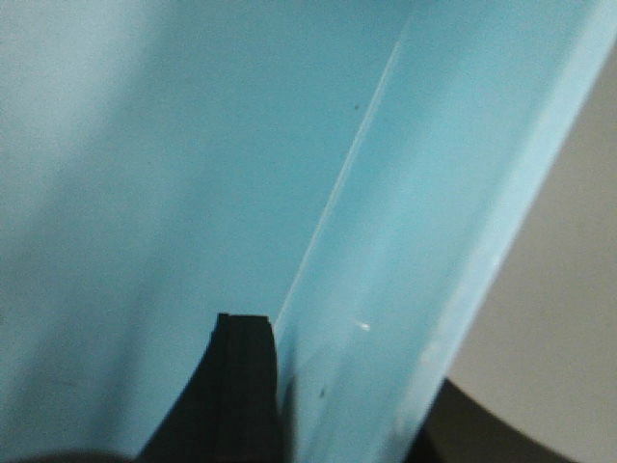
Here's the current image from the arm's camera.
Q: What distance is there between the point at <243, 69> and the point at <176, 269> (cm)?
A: About 7.5 cm apart.
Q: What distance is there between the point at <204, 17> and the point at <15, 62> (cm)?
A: About 6.5 cm apart.
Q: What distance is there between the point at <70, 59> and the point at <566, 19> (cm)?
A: About 15.1 cm apart.
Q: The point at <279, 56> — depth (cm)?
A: About 17.1 cm.
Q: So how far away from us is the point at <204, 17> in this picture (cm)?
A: Somewhere near 16.7 cm.
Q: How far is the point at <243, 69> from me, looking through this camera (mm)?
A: 169 mm, roughly.
